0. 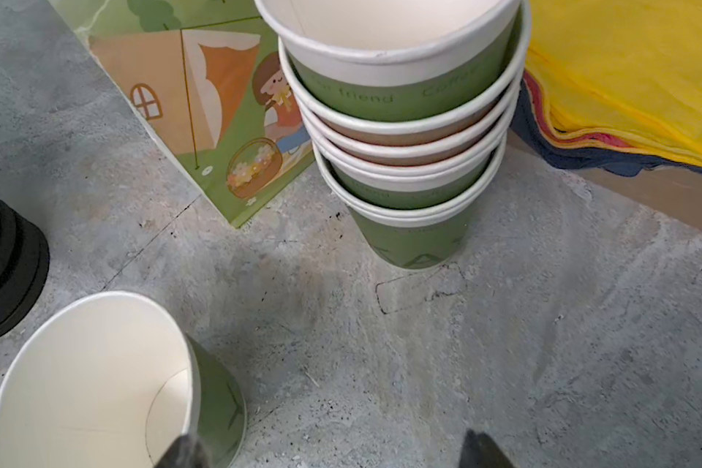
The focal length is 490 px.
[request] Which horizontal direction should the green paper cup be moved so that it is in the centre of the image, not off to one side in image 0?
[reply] right
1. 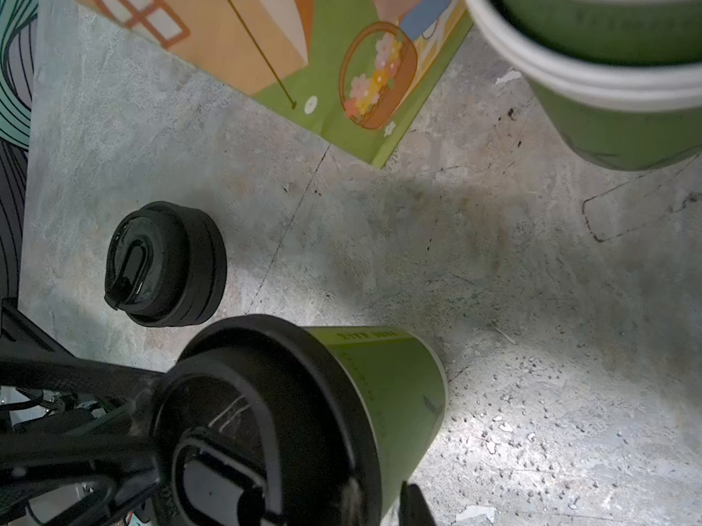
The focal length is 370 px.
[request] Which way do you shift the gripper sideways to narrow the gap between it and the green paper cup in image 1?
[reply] right
